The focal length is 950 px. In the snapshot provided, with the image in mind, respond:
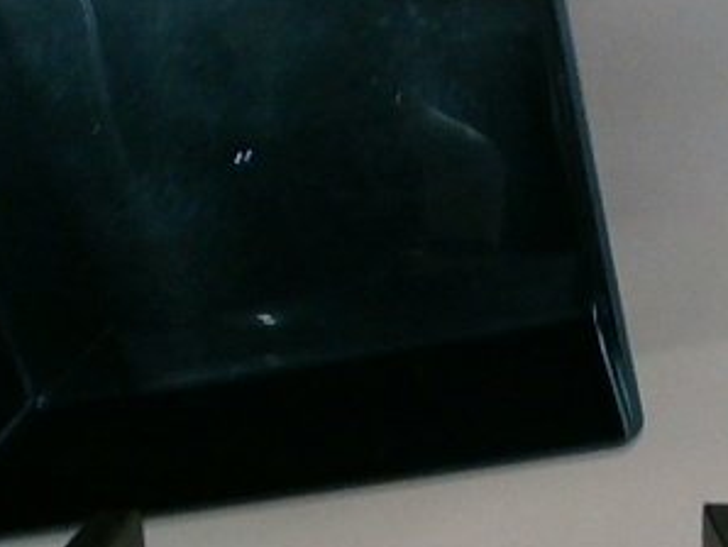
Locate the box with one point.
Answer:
(577, 196)

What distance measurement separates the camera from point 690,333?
1.497 feet

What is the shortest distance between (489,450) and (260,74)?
0.20 m

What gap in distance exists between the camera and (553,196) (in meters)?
0.44

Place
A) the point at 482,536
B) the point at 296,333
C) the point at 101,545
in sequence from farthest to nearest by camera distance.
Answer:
the point at 482,536
the point at 296,333
the point at 101,545

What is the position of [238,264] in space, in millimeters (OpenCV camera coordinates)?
(-61, -5, 480)

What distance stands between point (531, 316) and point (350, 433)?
10.5 centimetres

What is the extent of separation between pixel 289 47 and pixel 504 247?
138 mm

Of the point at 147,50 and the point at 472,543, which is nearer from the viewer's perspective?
the point at 147,50

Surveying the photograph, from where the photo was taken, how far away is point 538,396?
413mm

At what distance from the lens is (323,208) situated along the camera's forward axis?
460mm

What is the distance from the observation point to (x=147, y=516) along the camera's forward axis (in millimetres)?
428

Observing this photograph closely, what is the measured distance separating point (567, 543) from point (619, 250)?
0.568ft

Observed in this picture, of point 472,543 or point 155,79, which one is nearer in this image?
point 155,79

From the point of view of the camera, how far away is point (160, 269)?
0.49 m

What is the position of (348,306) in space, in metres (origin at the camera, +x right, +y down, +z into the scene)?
(-0.007, 0.016, 0.479)

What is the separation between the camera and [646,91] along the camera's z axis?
41.1 centimetres

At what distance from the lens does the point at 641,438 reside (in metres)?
0.48
